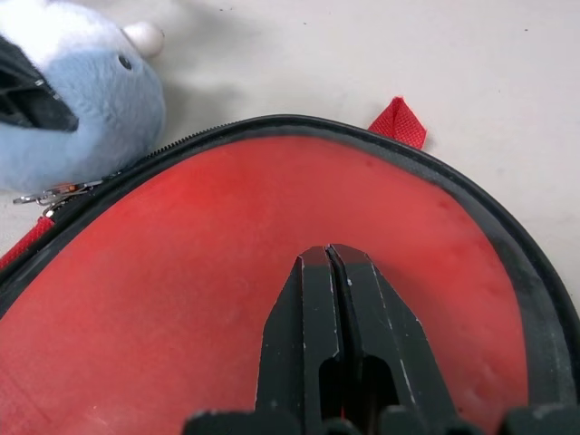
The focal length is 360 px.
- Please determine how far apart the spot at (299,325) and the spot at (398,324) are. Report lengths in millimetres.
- 18mm
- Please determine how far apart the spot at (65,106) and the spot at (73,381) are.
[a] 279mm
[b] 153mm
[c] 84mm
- [c]
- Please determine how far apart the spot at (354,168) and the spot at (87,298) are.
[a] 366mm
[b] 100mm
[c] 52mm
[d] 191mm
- [b]
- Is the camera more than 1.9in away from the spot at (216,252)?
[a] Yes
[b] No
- [a]
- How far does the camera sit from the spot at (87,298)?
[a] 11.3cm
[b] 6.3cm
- [a]
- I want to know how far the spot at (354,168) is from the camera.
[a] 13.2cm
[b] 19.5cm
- [a]
